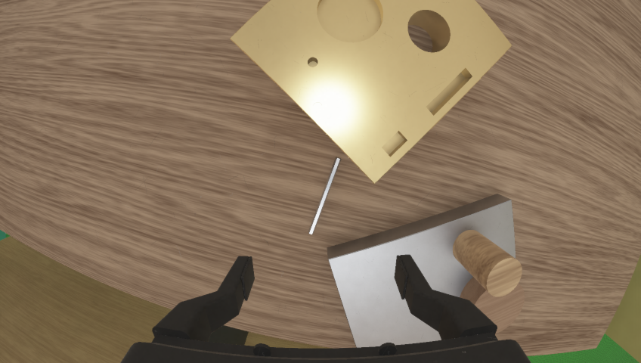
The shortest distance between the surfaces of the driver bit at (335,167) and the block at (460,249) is 15 millimetres.
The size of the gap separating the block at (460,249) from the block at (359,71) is 44 millimetres.
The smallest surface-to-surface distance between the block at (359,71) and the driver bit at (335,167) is 4 millimetres.
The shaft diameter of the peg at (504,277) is 26 millimetres.
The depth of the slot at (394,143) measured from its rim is 7 millimetres.
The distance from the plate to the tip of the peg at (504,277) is 53 millimetres.
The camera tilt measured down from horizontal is 80°.
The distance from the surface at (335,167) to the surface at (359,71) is 69 millimetres.
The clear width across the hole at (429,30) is 29 millimetres.
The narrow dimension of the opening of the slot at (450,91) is 7 millimetres.
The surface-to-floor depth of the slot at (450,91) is 10 millimetres.
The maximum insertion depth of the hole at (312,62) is 12 millimetres.
